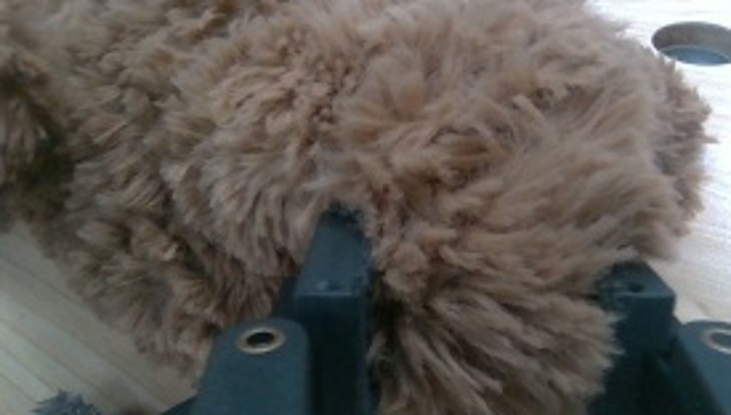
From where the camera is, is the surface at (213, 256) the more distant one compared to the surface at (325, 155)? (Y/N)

Y

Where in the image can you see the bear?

(245, 94)

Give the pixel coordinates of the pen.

I'd need a view that shows the pen, and this one doesn't.

